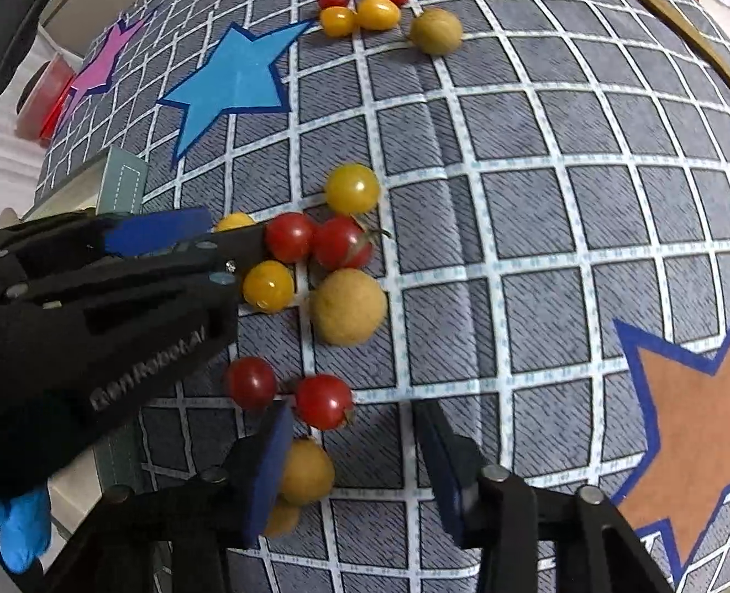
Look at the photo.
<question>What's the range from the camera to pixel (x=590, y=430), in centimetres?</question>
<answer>About 10 centimetres.</answer>
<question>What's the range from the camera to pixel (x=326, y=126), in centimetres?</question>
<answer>About 15 centimetres.</answer>
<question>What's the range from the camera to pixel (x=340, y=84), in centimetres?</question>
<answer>About 15 centimetres.</answer>
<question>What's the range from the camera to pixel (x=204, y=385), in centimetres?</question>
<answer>About 15 centimetres.</answer>
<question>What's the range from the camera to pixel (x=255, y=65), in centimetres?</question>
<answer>About 17 centimetres.</answer>
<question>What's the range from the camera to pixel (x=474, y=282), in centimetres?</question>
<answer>About 12 centimetres.</answer>
